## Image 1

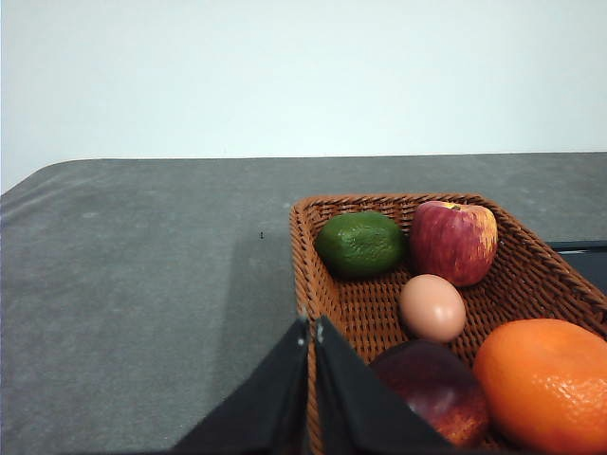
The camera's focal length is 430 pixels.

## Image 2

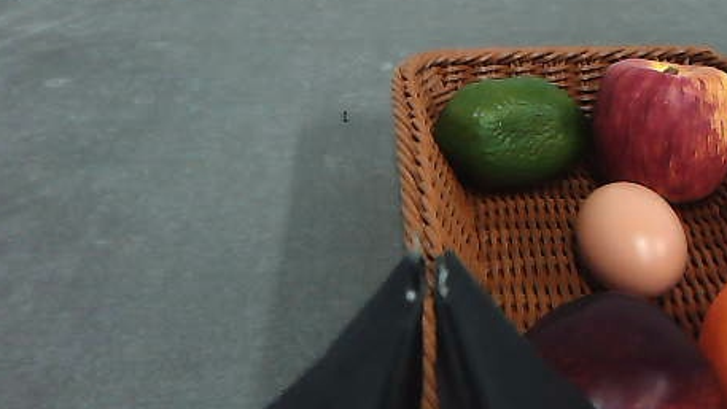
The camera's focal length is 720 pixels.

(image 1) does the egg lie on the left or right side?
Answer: Right
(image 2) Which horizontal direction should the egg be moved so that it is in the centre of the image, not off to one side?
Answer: Left
